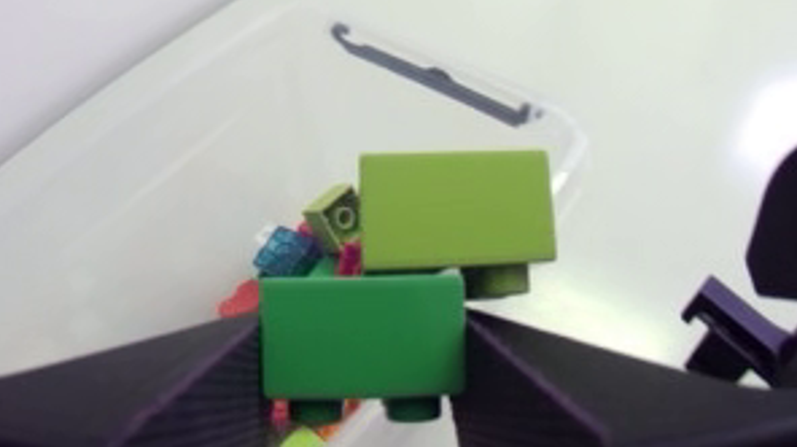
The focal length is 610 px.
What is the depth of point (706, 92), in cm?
54.2
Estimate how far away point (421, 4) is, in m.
0.662
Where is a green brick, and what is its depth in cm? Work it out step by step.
Position in the image: (456, 205)
Opposite edges: (365, 213), (550, 208)
Size in the image = sqrt((550 - 365)^2 + (213 - 208)^2) = 185 px
Real size ≈ 3.0 cm
Distance from the camera = focal length * real size / size in the image = 610 * 3.0 / 185 = 9.9 cm
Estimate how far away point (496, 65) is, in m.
0.577
